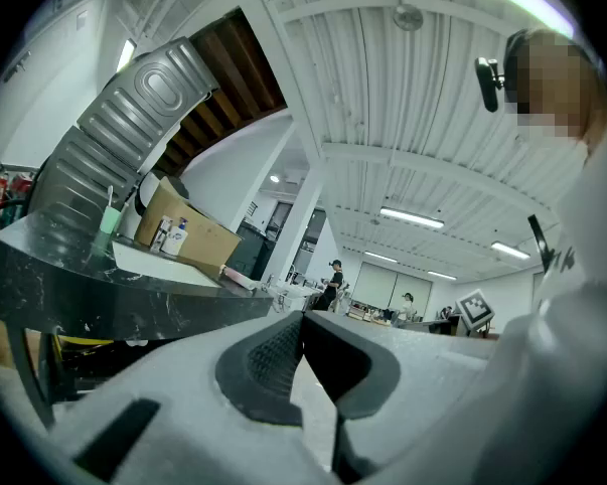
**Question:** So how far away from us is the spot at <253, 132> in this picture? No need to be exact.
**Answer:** About 1.79 meters from the camera.

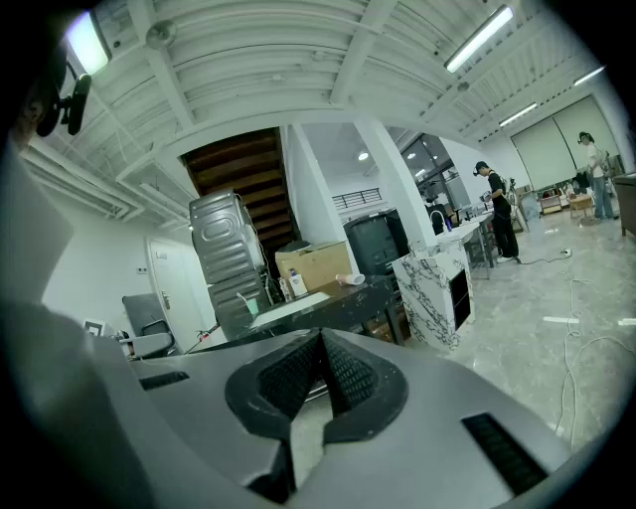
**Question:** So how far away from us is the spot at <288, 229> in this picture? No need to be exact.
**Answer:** About 3.01 meters from the camera.

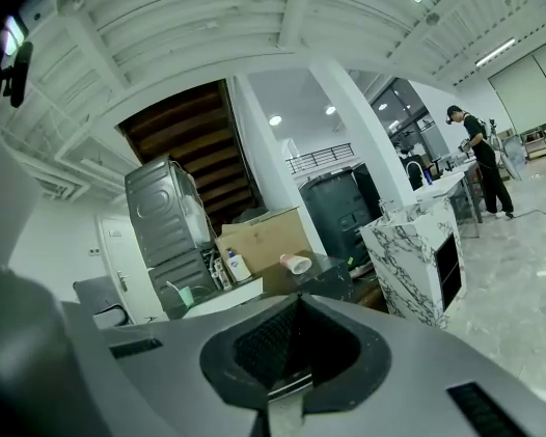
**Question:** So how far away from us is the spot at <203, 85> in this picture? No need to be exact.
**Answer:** About 1.48 meters from the camera.

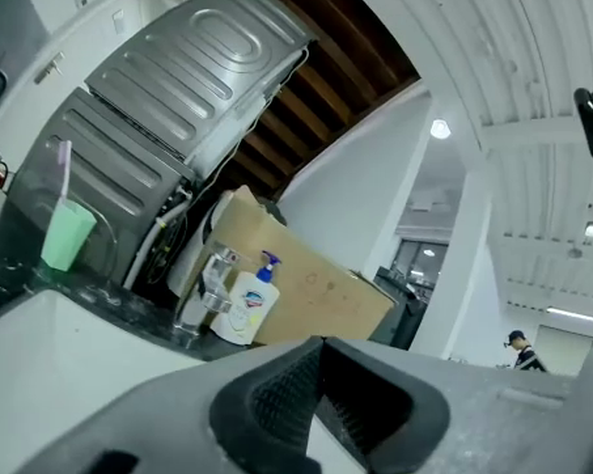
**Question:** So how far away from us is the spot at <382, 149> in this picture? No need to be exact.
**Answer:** About 1.31 meters from the camera.

